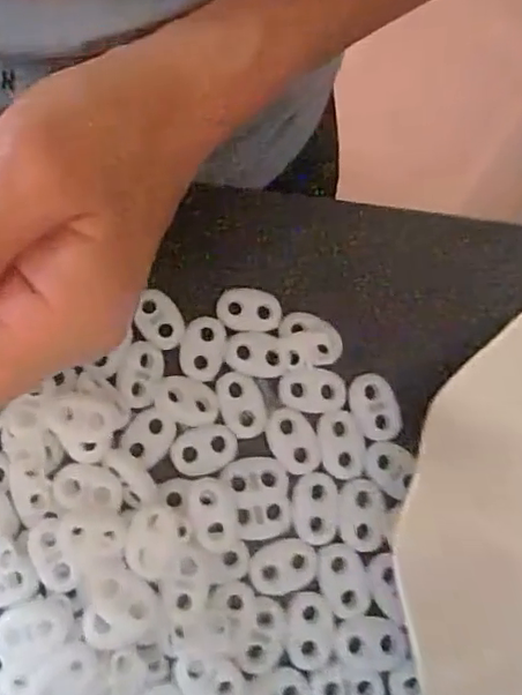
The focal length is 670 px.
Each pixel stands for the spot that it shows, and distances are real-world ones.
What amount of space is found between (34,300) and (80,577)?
10.3 cm

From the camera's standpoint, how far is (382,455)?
242mm

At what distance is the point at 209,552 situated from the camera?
0.22 meters

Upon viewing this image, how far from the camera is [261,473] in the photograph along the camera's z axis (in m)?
0.23

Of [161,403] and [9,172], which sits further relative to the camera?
[161,403]

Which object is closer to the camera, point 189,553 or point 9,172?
point 9,172

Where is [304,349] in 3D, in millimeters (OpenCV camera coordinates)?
(14, -1, 239)

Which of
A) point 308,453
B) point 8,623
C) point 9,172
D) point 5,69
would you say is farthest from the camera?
point 5,69

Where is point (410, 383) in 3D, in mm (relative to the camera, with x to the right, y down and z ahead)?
(52, 12, 260)

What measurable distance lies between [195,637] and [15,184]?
0.15m

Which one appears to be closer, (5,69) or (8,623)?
(8,623)

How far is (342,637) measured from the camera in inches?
9.24

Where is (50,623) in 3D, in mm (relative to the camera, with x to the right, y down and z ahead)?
(-65, 83, 208)

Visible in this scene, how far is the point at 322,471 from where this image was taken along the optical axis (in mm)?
239

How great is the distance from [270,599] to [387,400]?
7.6 cm

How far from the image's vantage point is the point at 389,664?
23.5cm

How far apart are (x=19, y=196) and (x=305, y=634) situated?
0.550ft

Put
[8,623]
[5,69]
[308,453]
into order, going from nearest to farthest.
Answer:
1. [8,623]
2. [308,453]
3. [5,69]

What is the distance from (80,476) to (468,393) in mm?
129

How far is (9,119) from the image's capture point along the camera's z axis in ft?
0.49

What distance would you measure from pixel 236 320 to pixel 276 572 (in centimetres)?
8.4

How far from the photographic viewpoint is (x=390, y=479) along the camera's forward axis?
0.786 feet

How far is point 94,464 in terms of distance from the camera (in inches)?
8.78
